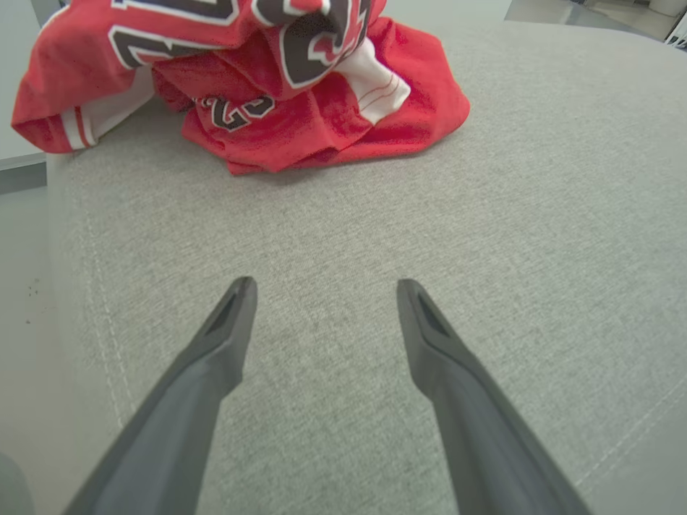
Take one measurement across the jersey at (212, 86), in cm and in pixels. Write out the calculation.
Actual size ≈ 25.0 cm
Opposite edges: (19, 86), (458, 86)
Size in the image = 458 - 19 = 439 px
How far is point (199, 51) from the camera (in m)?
0.15
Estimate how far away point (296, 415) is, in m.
0.13
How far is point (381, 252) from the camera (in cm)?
16.4
